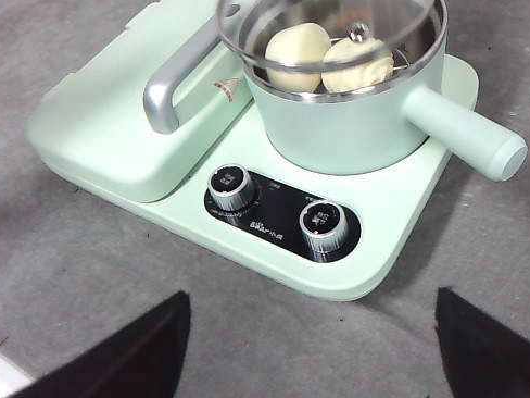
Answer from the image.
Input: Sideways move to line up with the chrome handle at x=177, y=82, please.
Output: left by 4.1 inches
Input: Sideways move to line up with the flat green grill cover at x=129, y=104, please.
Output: left by 6.1 inches
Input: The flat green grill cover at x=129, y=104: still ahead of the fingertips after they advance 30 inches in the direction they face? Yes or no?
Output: no
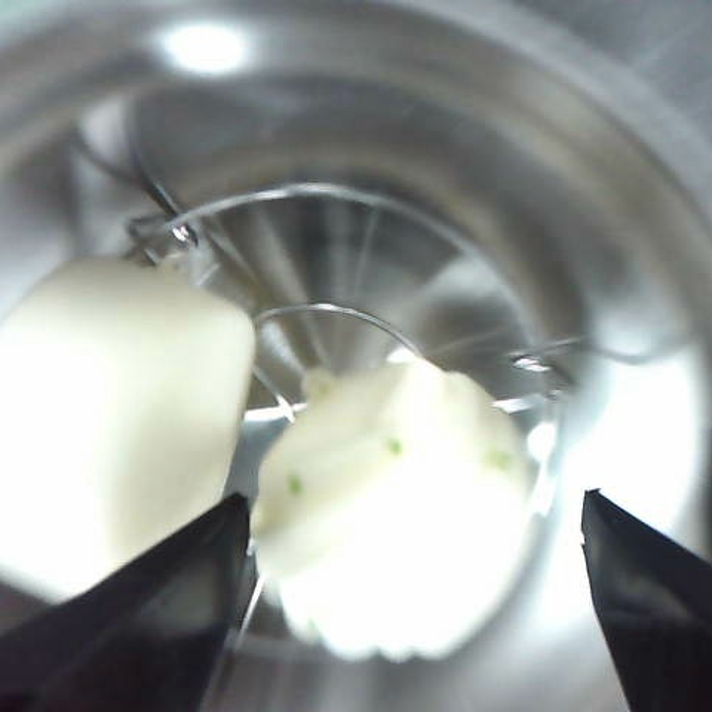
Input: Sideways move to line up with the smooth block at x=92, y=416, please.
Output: left by 2.0 inches
